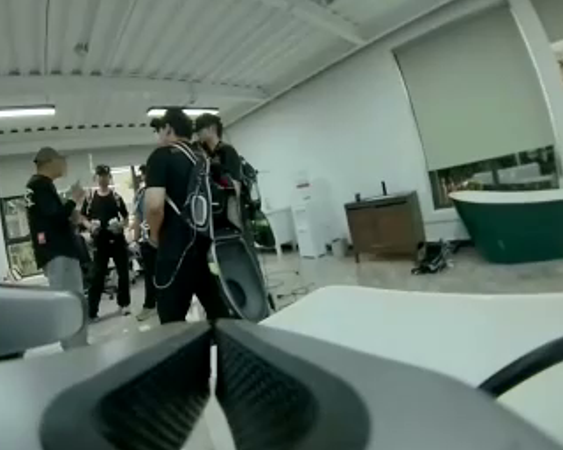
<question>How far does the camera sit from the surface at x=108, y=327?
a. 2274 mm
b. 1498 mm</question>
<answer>a</answer>
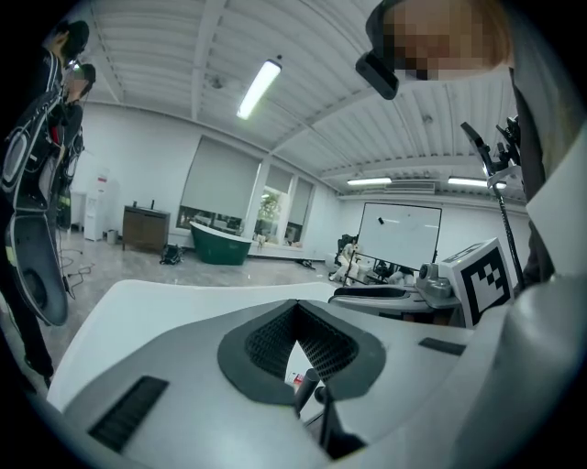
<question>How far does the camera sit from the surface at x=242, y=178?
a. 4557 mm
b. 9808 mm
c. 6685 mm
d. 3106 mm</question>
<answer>d</answer>
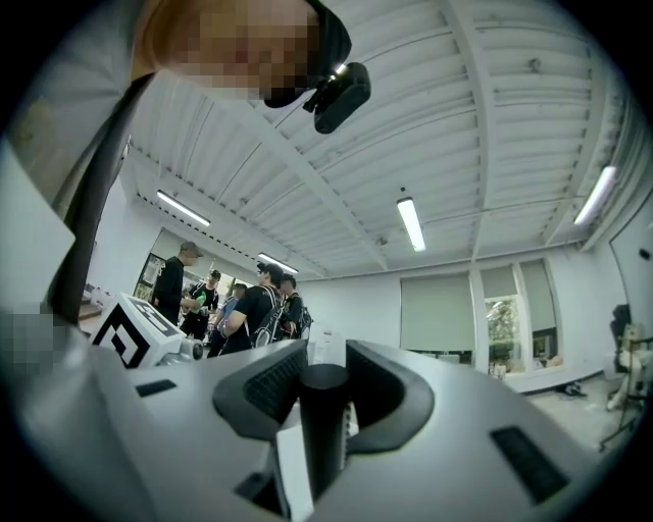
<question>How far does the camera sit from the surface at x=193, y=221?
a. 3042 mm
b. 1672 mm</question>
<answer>a</answer>
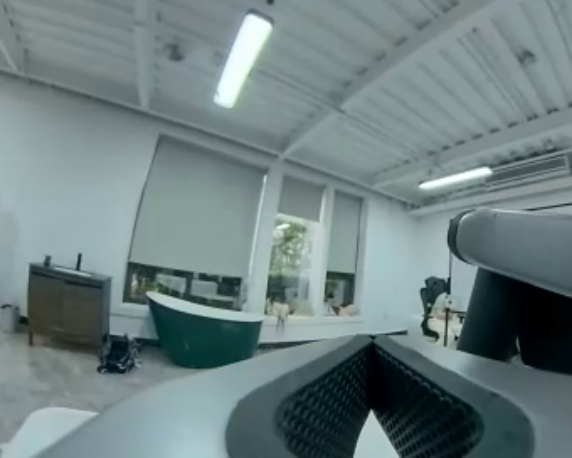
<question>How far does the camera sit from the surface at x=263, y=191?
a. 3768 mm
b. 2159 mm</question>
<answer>a</answer>
